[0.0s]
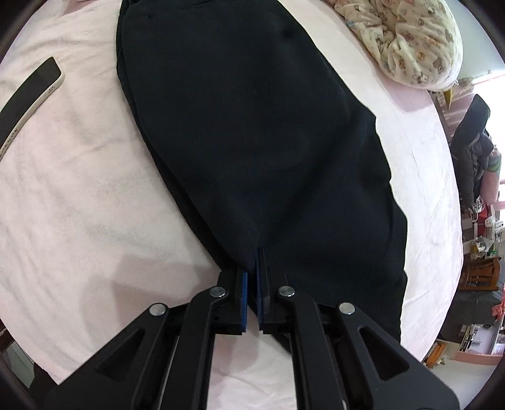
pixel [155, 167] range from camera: 11.4 cm
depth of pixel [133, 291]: 10.3 cm
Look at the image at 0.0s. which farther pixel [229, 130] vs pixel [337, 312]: pixel [229, 130]
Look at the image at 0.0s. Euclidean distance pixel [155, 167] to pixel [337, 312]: 12.8 cm
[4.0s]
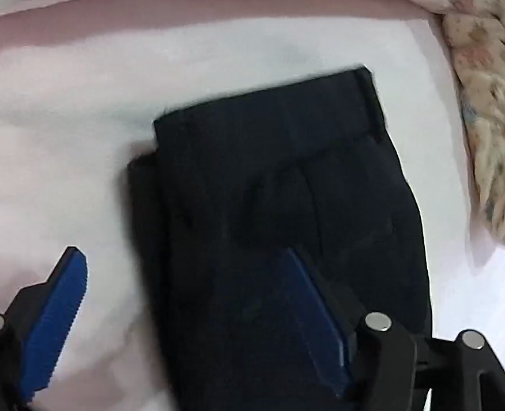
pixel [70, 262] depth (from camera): 9.6 cm
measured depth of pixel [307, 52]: 21.5 cm
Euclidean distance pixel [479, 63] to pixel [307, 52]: 36.1 cm
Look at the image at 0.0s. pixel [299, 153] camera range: 13.9 cm
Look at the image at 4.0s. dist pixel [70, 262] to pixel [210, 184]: 7.4 cm
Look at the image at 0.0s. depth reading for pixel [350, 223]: 15.1 cm
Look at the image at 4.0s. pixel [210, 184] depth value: 15.4 cm
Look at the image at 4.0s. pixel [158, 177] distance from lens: 15.1 cm
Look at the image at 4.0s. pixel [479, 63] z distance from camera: 40.2 cm
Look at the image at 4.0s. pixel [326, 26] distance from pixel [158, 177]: 16.9 cm
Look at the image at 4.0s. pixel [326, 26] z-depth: 22.9 cm
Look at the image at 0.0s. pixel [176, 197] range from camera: 11.3 cm
